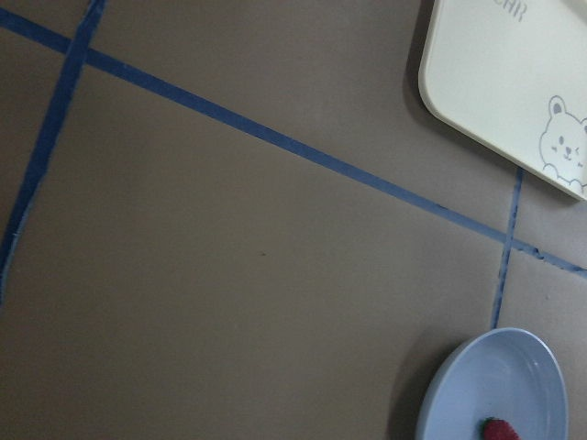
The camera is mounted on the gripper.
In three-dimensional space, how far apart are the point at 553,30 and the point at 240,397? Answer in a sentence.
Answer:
I get 48.8 cm.
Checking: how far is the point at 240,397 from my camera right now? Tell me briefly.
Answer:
Roughly 29.0 cm from the viewpoint.
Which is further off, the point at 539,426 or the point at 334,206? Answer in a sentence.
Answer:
The point at 539,426 is farther.
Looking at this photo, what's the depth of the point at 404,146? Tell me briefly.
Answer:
Maybe 36.1 cm.
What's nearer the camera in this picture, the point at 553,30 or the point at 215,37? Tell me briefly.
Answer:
Closer: the point at 215,37
